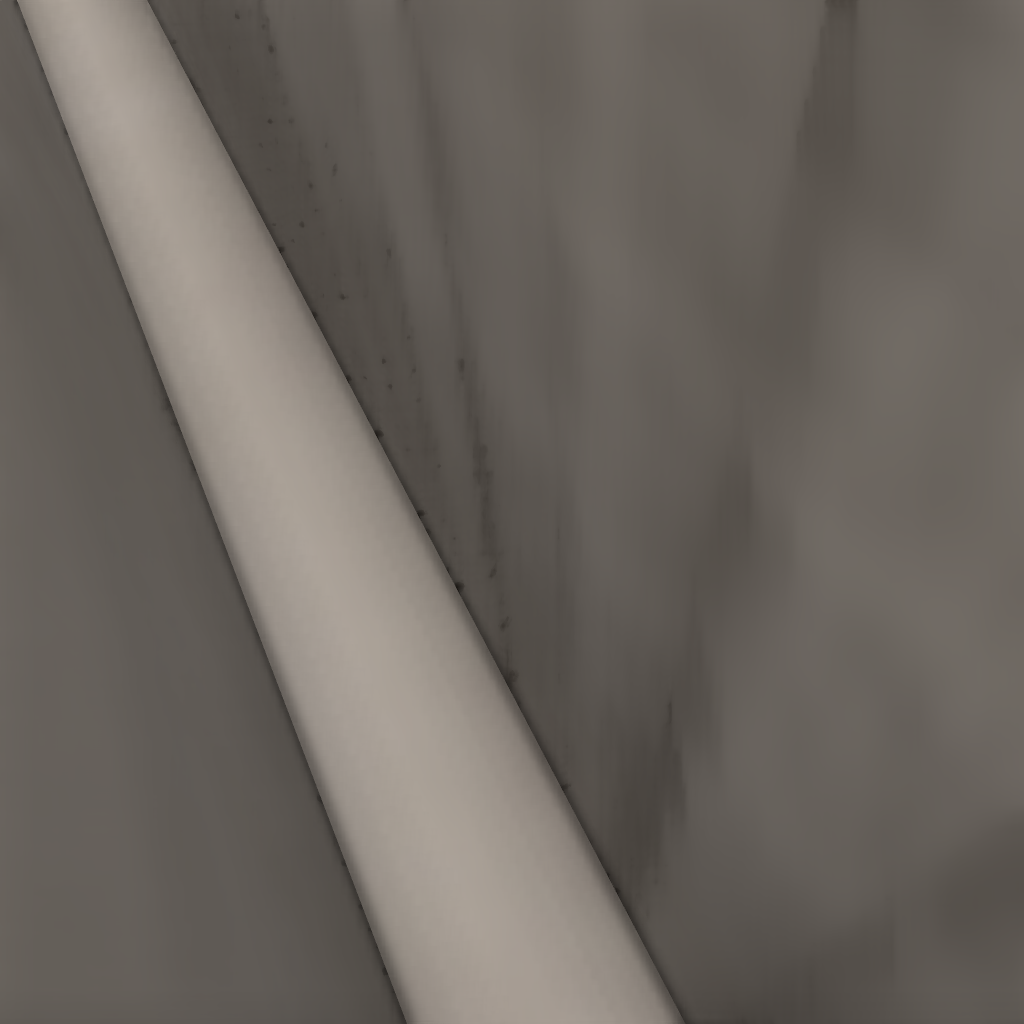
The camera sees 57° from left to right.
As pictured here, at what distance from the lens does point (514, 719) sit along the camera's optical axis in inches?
17.57

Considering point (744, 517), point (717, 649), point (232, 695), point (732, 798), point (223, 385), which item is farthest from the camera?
point (223, 385)

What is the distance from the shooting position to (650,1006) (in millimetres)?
379

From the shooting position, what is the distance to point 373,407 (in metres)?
0.493

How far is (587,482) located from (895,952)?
96 mm

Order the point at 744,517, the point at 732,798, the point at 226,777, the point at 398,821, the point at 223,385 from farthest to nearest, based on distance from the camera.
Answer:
the point at 223,385 → the point at 398,821 → the point at 226,777 → the point at 732,798 → the point at 744,517

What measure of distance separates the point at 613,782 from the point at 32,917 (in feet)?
0.705

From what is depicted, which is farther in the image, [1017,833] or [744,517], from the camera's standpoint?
[744,517]

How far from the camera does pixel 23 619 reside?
150 mm

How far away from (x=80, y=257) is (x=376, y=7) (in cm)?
30.7

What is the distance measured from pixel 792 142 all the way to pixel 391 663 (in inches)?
15.91

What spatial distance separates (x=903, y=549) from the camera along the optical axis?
0.096 metres

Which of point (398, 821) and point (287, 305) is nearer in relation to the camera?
point (398, 821)

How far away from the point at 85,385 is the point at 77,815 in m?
0.199

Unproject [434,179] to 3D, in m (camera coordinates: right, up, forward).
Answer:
(-0.017, 0.071, 0.201)

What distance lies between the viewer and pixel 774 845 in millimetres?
175

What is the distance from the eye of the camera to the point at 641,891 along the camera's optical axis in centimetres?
34.0

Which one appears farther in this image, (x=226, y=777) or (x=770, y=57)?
(x=226, y=777)

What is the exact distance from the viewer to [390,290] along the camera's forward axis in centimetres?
30.4

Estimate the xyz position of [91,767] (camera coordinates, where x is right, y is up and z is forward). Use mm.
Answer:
(-67, -41, 150)

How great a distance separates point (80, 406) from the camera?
0.276 meters

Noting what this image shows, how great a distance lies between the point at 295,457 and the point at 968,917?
0.464 meters

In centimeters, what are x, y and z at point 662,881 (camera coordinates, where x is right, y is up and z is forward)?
(4.7, -11.5, 29.4)
